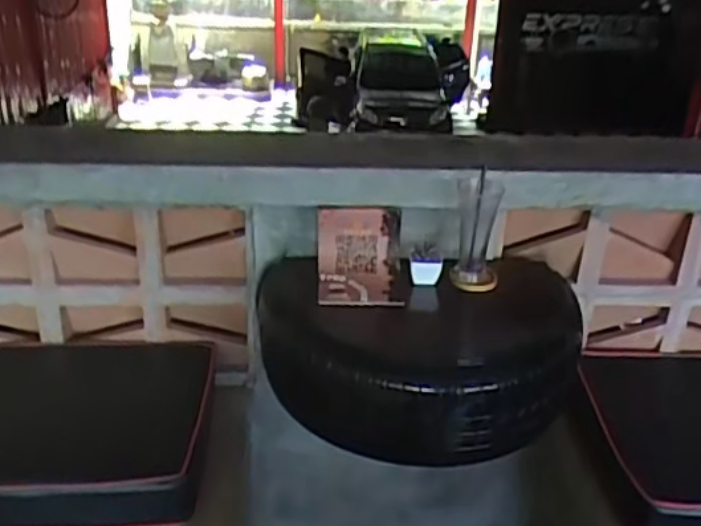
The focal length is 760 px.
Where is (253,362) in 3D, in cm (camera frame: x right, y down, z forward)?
(-18.9, 19.4, 147.7)

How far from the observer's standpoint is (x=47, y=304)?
1357 mm

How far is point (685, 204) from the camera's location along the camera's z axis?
1388 millimetres

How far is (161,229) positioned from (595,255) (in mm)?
829

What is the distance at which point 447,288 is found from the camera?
1.247 m

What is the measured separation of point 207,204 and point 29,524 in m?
0.553

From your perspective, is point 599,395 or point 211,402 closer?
point 211,402

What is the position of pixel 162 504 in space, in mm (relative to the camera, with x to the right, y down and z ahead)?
(-288, 369, 1163)

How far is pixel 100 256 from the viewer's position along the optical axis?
131.2 cm

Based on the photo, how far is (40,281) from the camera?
1329 millimetres

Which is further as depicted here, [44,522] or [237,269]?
[237,269]

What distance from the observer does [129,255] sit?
1.325 metres

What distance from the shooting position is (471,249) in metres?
1.423

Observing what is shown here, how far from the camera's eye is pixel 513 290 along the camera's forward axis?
134.5 cm

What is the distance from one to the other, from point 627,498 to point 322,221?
675 mm

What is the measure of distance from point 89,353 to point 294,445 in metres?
0.452

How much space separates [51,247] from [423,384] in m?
0.671

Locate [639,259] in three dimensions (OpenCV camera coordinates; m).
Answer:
(0.573, -0.008, 1.494)

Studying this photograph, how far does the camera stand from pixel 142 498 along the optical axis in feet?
3.796

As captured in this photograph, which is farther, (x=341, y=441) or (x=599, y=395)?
(x=599, y=395)

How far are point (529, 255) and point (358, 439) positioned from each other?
53.2cm

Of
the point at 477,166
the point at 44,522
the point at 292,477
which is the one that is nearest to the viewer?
the point at 44,522

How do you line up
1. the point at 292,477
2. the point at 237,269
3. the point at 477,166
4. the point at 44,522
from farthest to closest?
the point at 292,477 → the point at 237,269 → the point at 477,166 → the point at 44,522
